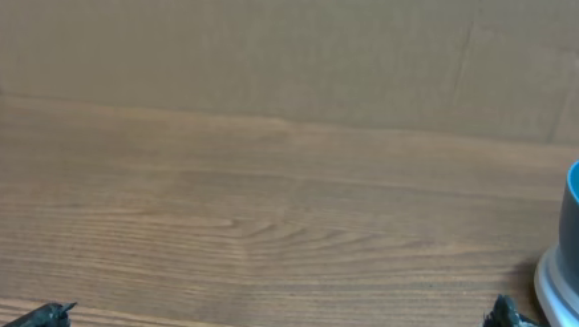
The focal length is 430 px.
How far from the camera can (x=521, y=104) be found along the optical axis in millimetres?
587

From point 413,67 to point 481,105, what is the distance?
0.363 ft

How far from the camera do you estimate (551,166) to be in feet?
1.717

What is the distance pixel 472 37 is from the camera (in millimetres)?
552

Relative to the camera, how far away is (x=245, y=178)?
1.522 ft

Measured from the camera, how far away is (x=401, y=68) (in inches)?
22.73

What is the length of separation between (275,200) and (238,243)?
76mm

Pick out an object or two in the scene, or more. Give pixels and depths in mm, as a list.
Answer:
- cardboard wall [284, 28]: 565 mm

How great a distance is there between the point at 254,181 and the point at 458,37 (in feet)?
1.063

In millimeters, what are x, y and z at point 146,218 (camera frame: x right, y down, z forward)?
(-131, 51, 393)

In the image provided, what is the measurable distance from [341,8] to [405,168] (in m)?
0.217

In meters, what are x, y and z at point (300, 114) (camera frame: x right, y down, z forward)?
(0.016, -0.069, 0.621)

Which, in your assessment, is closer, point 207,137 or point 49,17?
point 207,137

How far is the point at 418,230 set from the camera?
0.399 metres

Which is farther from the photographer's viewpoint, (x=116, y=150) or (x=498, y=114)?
(x=498, y=114)

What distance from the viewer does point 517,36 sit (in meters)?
0.547

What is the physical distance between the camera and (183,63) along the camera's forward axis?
23.56 inches

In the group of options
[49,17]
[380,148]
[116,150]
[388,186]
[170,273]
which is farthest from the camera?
[49,17]
